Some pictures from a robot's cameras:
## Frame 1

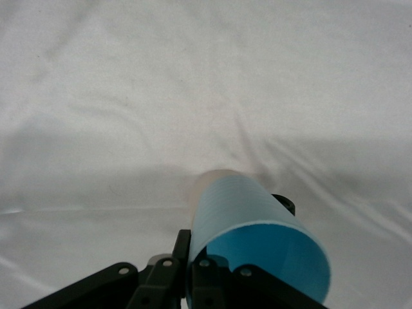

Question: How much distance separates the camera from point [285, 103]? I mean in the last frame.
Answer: Approximately 331mm

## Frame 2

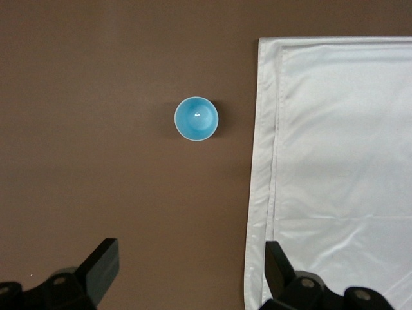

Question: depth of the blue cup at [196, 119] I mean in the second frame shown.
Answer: Approximately 515mm

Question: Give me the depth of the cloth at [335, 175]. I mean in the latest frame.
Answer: Approximately 520mm

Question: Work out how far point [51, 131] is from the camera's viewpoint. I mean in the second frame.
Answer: Approximately 538mm

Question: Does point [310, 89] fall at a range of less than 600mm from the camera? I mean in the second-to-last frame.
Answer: Yes

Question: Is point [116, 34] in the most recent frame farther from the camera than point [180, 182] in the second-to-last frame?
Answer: Yes

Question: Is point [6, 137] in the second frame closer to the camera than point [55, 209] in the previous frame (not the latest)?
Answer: No

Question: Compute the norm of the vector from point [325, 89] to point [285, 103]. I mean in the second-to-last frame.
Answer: Approximately 59mm

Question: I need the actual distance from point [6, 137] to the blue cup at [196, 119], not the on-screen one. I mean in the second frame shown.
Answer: Approximately 424mm

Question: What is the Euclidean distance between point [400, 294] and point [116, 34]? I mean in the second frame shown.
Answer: Approximately 835mm

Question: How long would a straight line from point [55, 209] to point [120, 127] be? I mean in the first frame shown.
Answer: Approximately 132mm

